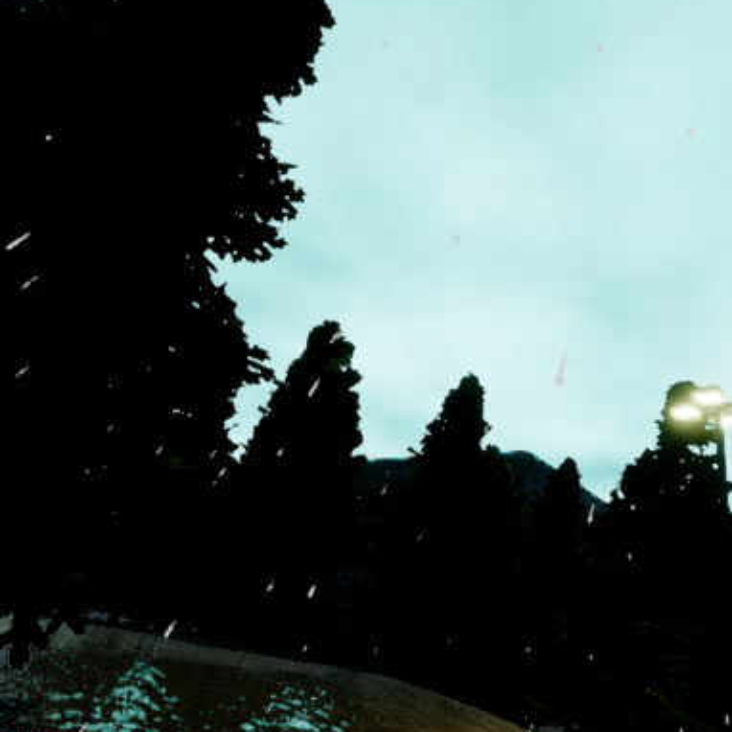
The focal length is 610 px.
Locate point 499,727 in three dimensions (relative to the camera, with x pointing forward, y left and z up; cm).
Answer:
(1997, -440, -1121)

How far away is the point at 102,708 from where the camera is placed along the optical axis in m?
10.8

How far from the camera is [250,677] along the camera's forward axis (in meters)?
16.2

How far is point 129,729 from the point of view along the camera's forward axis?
10.1 m

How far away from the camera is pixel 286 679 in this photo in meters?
17.2

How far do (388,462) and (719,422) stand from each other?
1364 inches

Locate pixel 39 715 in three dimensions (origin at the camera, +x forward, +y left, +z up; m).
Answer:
(9.74, 4.41, -4.78)

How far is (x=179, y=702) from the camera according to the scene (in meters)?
12.3

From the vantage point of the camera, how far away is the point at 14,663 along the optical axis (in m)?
6.28

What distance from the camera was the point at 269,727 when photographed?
12.2 m

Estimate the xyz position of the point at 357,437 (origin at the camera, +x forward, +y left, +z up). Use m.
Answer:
(31.36, 0.11, -3.38)

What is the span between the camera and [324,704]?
15494 millimetres

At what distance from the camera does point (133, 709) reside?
11.1 m
